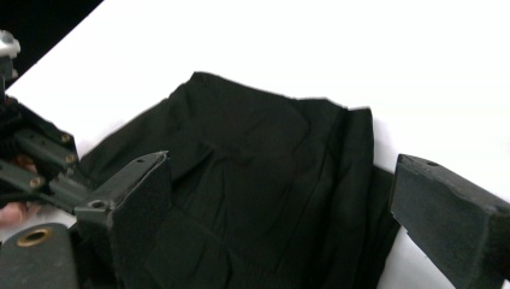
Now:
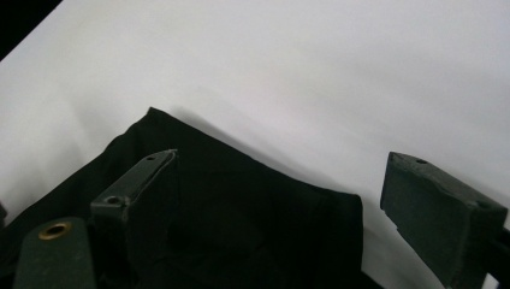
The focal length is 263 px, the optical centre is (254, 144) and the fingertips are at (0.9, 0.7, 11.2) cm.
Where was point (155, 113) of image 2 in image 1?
[200, 75]
